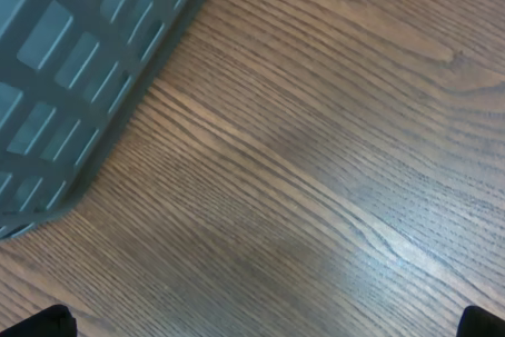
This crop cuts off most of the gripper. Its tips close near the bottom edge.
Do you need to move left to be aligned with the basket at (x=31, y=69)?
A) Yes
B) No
A
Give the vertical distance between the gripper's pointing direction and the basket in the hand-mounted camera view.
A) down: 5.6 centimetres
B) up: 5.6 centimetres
B
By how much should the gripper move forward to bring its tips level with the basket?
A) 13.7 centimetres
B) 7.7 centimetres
B
